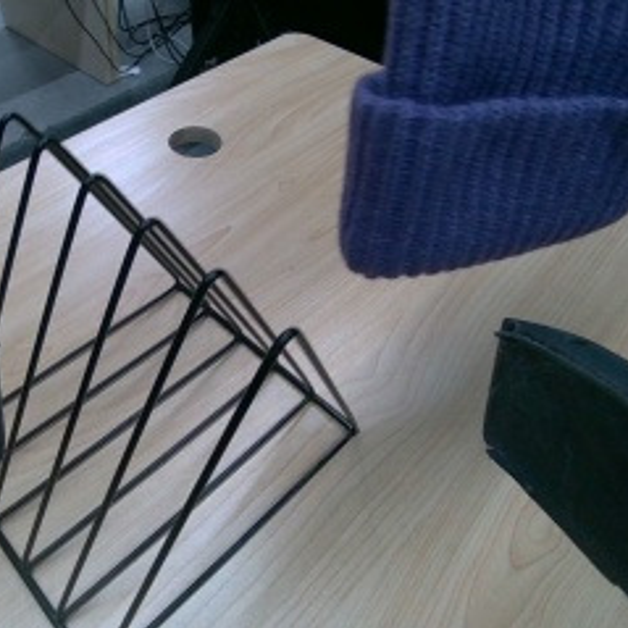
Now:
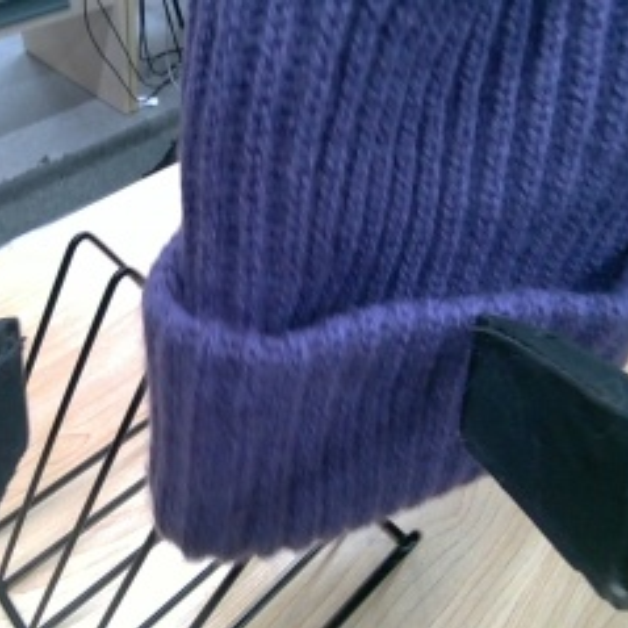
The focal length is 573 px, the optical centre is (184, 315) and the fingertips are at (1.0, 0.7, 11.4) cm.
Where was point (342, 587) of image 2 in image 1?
[292, 467]
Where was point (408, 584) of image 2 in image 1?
[352, 466]
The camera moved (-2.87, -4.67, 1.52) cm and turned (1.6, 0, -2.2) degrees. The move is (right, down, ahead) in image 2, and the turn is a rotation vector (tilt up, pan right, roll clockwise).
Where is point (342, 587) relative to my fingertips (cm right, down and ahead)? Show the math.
Match in image 1: (292, 467)
Lens distortion: small
Corrected for the turn = (292, 467) rotated by (-1.6, 0, 2.2) degrees = (287, 488)
Parallax in y = 488 - 587 = -99 px
Pixels from centre = 488 - 315 = 173 px
Depth = (focal length * move down - pixels from centre * move ahead) / parallax = (573 * (-4.67) - 173 * 1.52) / (-99) = (-2675.91 - 262.96) / (-99) = -2938.87 / (-99) = 29.7 cm
Right of the camera ~ 8.3 cm
Down from the camera ~ 14.2 cm
From the fingertips = (right, down, depth) - fingertips = (8.3, 14.2, 29.7) - (1.0, 0.7, 11.4) = (7.3, 13.5, 18.3) cm
Between the fingers? no
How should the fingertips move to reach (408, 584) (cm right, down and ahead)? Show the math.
Match in image 1: (352, 466)
Lens distortion: small
Corrected for the turn = (352, 466) rotated by (-1.6, 0, 2.2) degrees = (347, 490)
Parallax in y = 490 - 584 = -94 px
Pixels from centre = 490 - 315 = 175 px
Depth = (focal length * move down - pixels from centre * move ahead) / parallax = (573 * (-4.67) - 175 * 1.52) / (-94) = (-2675.91 - 266) / (-94) = -2941.91 / (-94) = 31.3 cm
Right of the camera ~ 12.4 cm
Down from the camera ~ 14.9 cm
From the fingertips = (right, down, depth) - fingertips = (12.4, 14.9, 31.3) - (1.0, 0.7, 11.4) = (11.4, 14.2, 19.9) cm
Between the fingers? no
